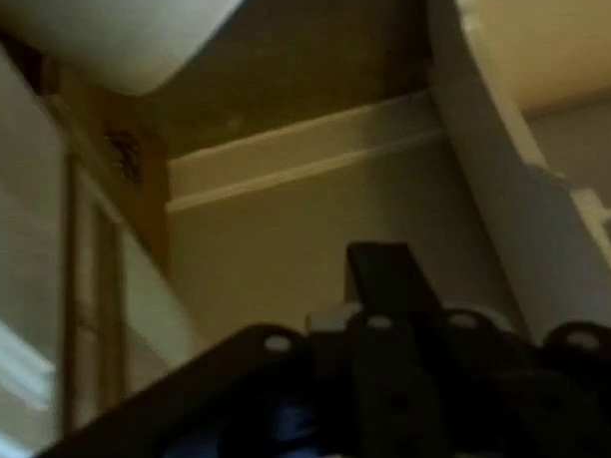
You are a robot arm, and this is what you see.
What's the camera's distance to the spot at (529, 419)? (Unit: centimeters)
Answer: 9.8
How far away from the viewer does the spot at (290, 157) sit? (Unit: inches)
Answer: 43.2
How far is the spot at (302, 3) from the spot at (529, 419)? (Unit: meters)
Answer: 0.892
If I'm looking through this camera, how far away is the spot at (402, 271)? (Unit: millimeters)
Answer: 152
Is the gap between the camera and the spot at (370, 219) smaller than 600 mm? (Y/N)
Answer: N
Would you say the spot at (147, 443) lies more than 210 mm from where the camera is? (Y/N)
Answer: N
